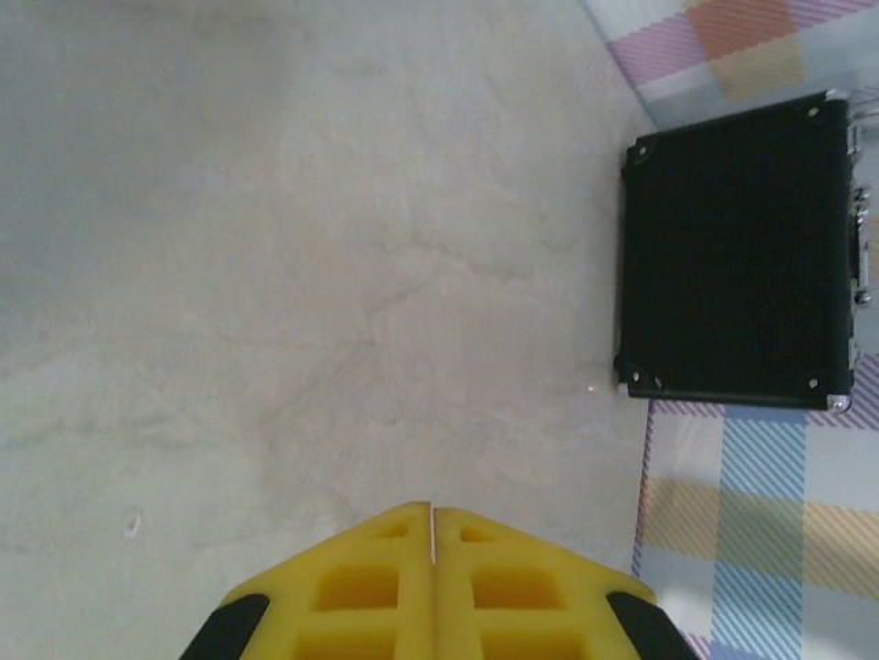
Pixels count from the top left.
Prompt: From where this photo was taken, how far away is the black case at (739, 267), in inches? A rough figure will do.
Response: ~21 inches

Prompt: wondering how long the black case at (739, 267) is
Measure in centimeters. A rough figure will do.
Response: ~29 centimeters

